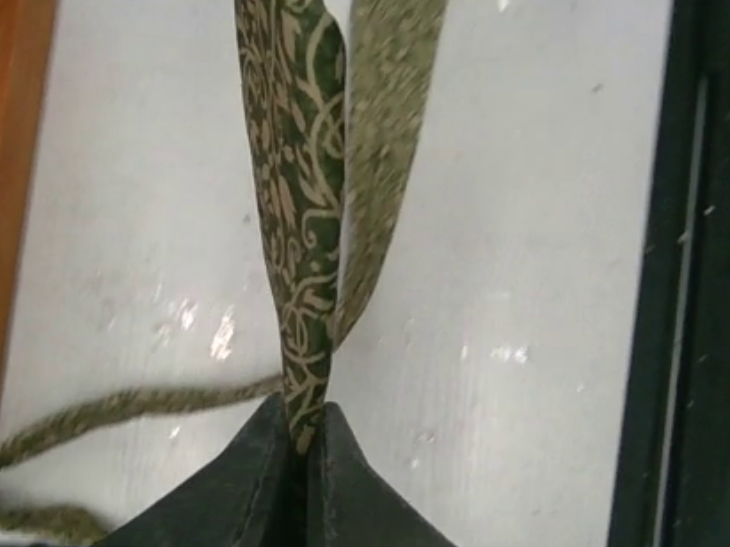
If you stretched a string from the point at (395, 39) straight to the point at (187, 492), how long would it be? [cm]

38.3 cm

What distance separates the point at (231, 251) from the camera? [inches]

16.5 in

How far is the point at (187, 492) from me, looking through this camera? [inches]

3.6 in

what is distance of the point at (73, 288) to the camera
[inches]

16.0 in

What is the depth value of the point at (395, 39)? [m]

0.439 m

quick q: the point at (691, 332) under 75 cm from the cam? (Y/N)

Y

